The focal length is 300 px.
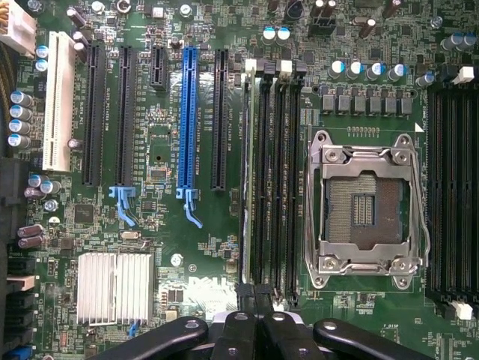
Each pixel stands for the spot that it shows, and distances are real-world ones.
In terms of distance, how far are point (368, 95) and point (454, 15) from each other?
8.6 centimetres

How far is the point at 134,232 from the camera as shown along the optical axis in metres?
0.194

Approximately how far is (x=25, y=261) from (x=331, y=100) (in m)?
0.224

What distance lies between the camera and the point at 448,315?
7.17 inches

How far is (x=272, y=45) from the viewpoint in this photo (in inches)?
7.91

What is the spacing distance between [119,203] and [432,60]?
0.231m

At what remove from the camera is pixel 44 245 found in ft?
0.632

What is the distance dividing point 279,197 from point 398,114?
0.100 m

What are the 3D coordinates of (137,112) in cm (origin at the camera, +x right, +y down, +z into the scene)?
(-6.8, -4.8, 19.8)

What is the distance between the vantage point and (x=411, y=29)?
20.4 centimetres

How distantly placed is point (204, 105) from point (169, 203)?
7.0cm

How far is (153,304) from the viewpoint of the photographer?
193 mm

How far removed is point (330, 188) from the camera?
0.640ft

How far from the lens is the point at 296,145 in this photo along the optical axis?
0.645 ft

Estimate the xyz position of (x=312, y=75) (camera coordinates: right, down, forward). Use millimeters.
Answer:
(50, -73, 201)

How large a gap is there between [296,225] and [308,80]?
99 millimetres

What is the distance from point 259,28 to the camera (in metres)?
0.201

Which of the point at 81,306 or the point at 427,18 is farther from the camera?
the point at 427,18

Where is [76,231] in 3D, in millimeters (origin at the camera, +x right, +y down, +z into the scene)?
(-107, 32, 194)
